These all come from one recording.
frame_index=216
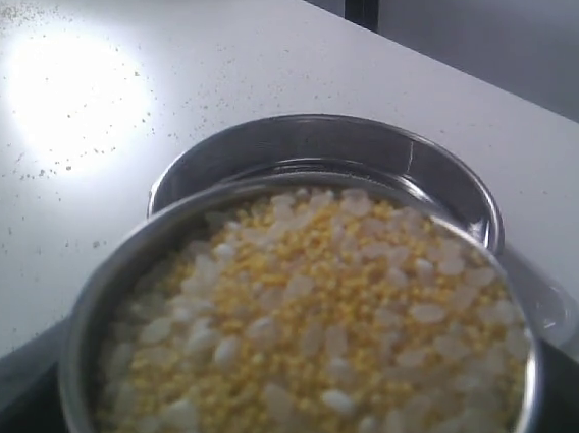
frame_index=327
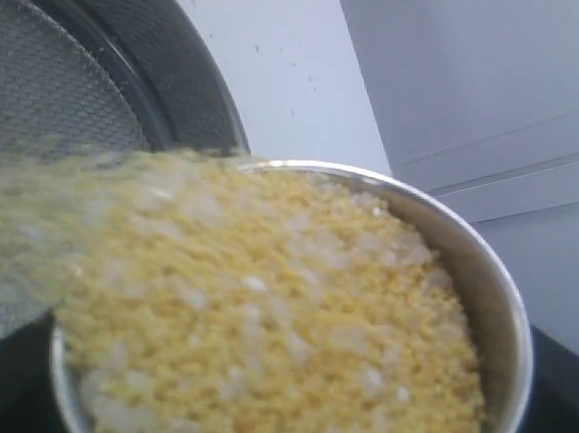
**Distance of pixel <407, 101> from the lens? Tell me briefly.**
The camera is 93.3 cm from pixel <407, 101>.

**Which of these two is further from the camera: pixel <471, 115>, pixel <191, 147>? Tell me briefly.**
Looks like pixel <471, 115>.

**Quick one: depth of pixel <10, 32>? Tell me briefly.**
Approximately 21.8 cm.

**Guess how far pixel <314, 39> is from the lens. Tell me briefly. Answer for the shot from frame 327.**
39.4 cm or so.

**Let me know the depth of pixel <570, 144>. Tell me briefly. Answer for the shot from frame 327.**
The depth is 77.0 cm.

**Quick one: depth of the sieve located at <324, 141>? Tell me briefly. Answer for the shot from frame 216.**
41.7 cm, roughly.

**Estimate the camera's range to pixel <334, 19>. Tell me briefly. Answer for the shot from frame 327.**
That's 42.5 cm.

